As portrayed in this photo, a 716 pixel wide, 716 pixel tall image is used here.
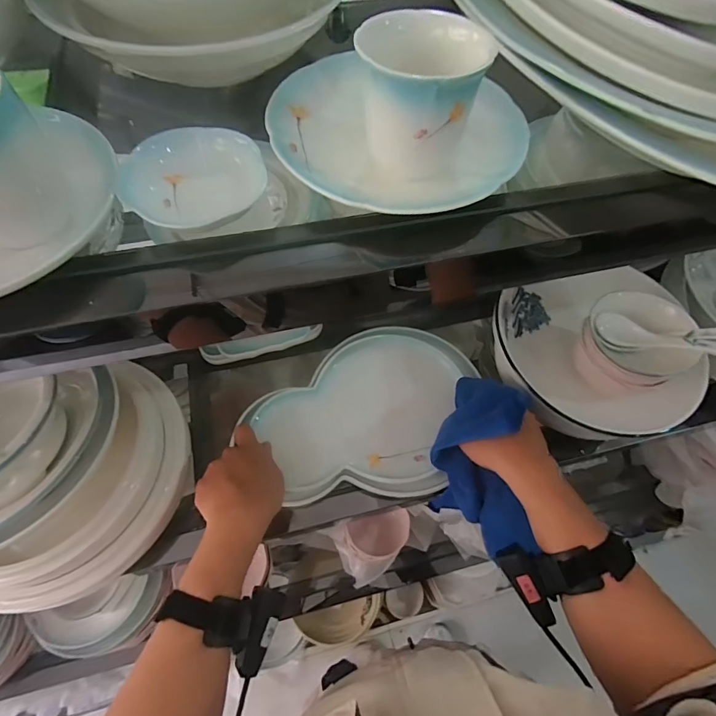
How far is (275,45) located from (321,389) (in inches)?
14.93

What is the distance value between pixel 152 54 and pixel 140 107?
1.560 meters

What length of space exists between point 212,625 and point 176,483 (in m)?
0.196

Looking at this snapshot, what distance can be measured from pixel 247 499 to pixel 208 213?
0.279m

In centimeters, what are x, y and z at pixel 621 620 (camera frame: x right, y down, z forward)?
(22.1, 22.0, 35.3)

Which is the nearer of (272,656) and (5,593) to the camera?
(5,593)

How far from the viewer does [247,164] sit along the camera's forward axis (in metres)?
0.285

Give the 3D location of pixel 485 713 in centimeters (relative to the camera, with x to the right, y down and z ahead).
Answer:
(8.4, 23.3, 27.7)

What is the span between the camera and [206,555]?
15.18 inches

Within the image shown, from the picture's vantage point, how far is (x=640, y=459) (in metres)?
0.894

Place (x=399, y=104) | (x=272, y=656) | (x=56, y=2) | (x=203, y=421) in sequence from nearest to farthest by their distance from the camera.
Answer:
(x=399, y=104) → (x=56, y=2) → (x=203, y=421) → (x=272, y=656)

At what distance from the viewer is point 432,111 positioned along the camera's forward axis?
24.4 centimetres

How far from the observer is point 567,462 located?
0.758m

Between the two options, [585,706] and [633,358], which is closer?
[585,706]

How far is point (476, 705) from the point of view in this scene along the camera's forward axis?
0.933ft

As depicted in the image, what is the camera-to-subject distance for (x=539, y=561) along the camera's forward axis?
1.345ft

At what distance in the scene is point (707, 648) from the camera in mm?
331

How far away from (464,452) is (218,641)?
30.0 cm

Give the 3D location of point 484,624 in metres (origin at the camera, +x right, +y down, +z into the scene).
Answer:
(0.381, 0.802, 1.270)

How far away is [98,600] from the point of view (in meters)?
0.658

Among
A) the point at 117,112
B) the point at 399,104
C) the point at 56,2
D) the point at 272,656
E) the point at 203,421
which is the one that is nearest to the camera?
the point at 399,104

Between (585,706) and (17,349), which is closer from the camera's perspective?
(585,706)

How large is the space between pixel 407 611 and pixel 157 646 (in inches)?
36.74
